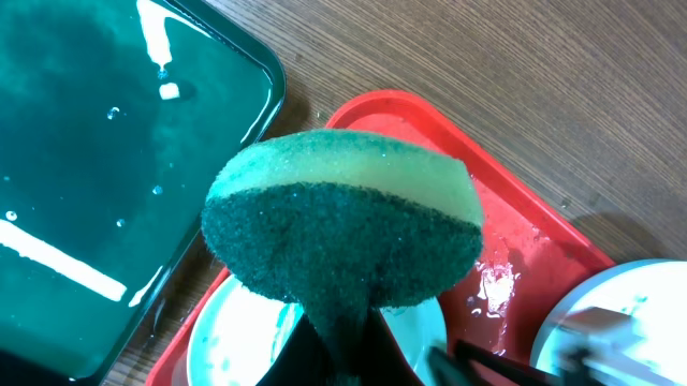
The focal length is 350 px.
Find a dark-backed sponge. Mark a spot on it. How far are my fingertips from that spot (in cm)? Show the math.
Where the fingertips would meet: at (341, 317), depth: about 9.5 cm
Dark-backed sponge: at (341, 213), depth: about 6.5 cm
Ahead = object depth - fingertip depth = 6.5 - 9.5 = -3.0 cm
Right of the fingertips: about 0.0 cm
Down from the fingertips: about -3.0 cm
Distance = sqrt(ahead^2 + right^2 + down^2) = sqrt((-3.0)^2 + 0.0^2 + (-3.0)^2) = 4.2 cm
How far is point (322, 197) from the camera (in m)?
0.065
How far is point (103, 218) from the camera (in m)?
0.224
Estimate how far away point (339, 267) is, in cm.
7.0
